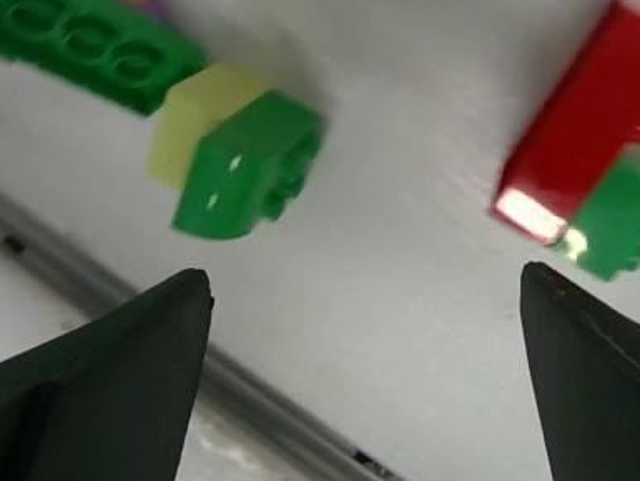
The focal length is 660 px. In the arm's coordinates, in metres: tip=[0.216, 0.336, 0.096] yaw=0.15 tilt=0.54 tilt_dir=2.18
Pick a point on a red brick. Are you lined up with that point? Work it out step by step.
Red brick: at (599, 117)
Spot straight below the gripper: (428, 171)
Error right in the picture ≈ 0.049 m
Error up in the picture ≈ 0.030 m
Picture right, in the arm's axes = (cos(yaw), sin(yaw)) = (cos(0.15), sin(0.15)) = (0.989, 0.149)
Picture up, in the arm's axes = (-sin(yaw), cos(yaw)) = (-0.149, 0.989)
Move = error right × picture right + error up × picture up = 0.049 × (0.989, 0.149) + 0.030 × (-0.149, 0.989) = (0.044, 0.037) m
New position = tip + move = (0.216, 0.336) + (0.044, 0.037) = (0.260, 0.373) m
Length of the move = √(0.044² + 0.037²) = 0.057 m
Lined up (within 0.02 m)? 0.057 ≥ 0.02, so no
